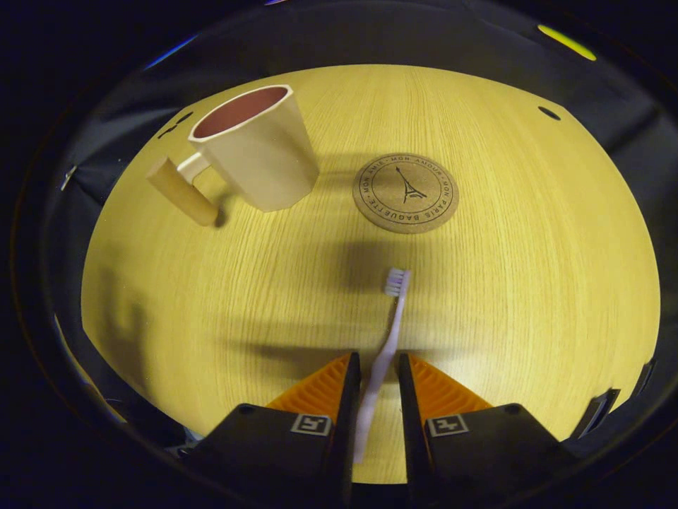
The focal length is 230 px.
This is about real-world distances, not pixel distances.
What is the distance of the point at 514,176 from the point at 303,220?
0.235m

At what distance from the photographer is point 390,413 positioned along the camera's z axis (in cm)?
13.4

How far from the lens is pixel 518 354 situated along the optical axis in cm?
12.5

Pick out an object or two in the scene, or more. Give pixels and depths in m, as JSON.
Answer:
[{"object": "toothbrush", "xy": [382, 364], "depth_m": 0.146}]

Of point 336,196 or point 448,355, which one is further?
point 336,196

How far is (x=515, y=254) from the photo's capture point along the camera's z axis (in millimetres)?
156

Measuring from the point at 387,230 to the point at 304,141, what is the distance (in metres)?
0.114

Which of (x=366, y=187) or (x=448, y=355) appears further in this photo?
(x=366, y=187)

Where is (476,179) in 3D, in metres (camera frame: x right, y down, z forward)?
(0.137, -0.090, 0.190)

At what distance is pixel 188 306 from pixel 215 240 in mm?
87

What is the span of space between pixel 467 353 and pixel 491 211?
0.479 feet

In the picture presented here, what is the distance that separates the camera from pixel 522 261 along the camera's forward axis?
152mm

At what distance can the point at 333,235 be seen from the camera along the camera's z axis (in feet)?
0.646

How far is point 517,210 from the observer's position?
0.556 feet

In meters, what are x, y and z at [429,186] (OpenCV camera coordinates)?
(0.084, -0.075, 0.197)

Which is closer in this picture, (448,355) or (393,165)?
(448,355)

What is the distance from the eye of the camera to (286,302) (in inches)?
7.23

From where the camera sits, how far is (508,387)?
0.116 m
